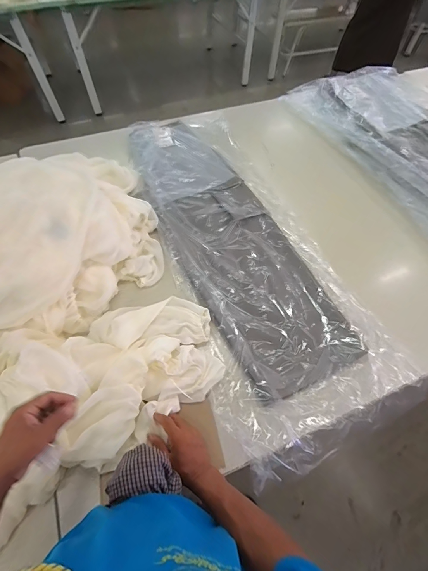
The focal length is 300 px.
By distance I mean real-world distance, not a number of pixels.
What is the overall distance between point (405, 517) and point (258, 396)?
3.259 ft

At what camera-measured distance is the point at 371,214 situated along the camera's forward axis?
0.942m

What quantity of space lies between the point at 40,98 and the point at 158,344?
2.464 m

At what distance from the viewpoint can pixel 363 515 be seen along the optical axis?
1.099 metres

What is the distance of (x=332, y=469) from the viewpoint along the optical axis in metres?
1.179

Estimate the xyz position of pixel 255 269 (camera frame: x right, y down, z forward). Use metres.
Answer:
(0.111, -0.044, 0.796)

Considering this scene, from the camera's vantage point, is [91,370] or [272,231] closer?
[91,370]

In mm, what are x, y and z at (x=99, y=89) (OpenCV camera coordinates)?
(-900, -1538, 2315)

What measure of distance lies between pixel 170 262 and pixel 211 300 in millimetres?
161

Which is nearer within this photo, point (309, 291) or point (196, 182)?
point (309, 291)

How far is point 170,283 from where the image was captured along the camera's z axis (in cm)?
77.4

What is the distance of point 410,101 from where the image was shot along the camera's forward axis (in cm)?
109.5

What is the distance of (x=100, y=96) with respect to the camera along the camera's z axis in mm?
2345

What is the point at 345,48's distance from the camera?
210.4 cm

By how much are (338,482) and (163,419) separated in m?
0.990

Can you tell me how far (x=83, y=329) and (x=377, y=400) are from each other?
0.672m

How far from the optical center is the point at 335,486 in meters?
1.151

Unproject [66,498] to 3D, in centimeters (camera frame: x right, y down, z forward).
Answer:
(-25.7, 37.2, 51.6)

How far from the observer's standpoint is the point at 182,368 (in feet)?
2.035

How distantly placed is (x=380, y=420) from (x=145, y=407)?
518 millimetres

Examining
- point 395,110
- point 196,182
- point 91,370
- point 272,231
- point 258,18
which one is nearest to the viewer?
point 91,370

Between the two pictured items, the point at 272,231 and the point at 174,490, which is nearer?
the point at 174,490

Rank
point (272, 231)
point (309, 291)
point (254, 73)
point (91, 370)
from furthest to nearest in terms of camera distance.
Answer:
1. point (254, 73)
2. point (272, 231)
3. point (309, 291)
4. point (91, 370)
